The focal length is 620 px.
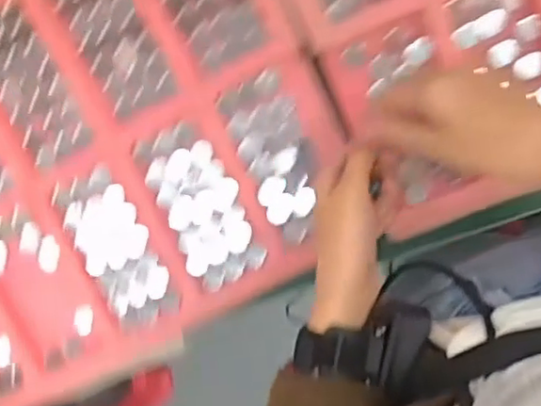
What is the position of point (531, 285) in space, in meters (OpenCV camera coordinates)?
(0.168, 0.054, 0.407)

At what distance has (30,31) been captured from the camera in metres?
0.524

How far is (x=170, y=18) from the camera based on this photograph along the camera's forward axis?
51.9 centimetres

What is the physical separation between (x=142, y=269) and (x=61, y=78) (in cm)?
17.6

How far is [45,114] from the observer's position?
0.534 meters

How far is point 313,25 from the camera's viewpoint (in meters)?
0.509

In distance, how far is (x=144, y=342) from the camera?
1.733 feet

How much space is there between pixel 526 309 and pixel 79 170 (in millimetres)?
365

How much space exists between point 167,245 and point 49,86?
0.553 feet

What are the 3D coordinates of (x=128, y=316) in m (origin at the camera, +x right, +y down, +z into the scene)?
(-0.124, 0.098, 0.530)

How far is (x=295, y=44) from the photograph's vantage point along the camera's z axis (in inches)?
20.09

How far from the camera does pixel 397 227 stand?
1.647 ft

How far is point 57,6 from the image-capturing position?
20.33 inches

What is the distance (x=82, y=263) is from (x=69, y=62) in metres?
0.170

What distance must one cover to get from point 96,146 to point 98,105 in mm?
35

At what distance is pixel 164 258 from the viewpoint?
53.0cm

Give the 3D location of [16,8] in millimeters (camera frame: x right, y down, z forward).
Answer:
(-211, -159, 519)

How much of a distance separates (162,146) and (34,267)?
15.8 cm
